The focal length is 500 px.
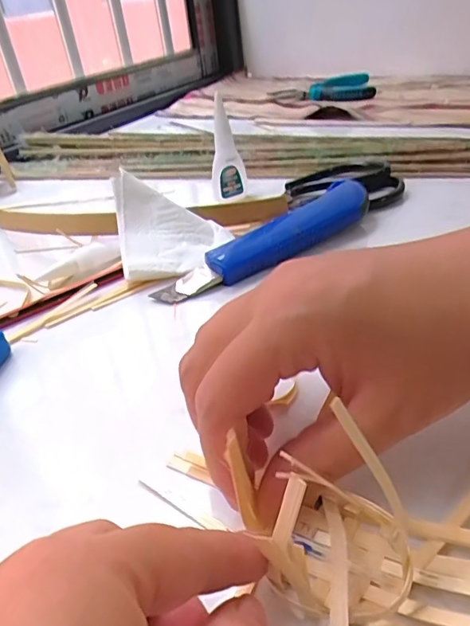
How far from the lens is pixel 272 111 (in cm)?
66.8

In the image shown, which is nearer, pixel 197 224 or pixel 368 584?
pixel 368 584

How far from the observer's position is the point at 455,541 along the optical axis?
16.4cm

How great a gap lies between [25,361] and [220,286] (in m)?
0.12

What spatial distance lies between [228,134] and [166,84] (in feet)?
1.50

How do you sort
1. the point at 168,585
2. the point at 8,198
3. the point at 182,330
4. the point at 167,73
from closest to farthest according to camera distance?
the point at 168,585 < the point at 182,330 < the point at 8,198 < the point at 167,73

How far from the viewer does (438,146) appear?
44.7cm

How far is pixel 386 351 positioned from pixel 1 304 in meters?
0.27

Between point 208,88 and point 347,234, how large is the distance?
53.5 centimetres

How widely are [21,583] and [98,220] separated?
320 mm

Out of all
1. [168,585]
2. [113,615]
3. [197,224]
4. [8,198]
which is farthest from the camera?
[8,198]

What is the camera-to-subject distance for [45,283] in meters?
0.34

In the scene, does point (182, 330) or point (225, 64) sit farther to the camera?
point (225, 64)

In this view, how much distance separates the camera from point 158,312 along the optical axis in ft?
1.01

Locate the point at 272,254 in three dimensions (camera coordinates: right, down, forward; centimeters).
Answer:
(2.5, -3.9, 33.1)

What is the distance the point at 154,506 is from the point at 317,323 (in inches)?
3.94

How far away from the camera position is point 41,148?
0.59 metres

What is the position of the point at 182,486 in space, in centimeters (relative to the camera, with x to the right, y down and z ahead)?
(-2.1, 6.9, 20.0)

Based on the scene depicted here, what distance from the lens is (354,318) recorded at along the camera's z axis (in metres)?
0.15

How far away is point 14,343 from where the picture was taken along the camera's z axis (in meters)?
0.29

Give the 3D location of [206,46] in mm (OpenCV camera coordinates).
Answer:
(-47, -441, 829)

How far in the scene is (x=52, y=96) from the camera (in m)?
0.65

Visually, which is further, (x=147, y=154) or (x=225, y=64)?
(x=225, y=64)
